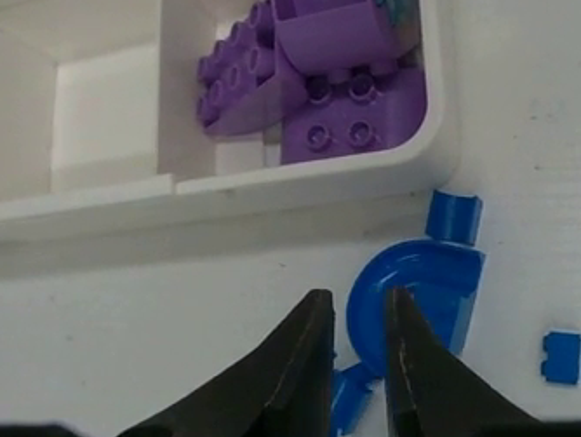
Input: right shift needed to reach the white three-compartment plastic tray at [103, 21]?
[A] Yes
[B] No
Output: B
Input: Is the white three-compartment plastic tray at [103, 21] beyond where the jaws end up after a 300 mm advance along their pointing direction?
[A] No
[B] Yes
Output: A
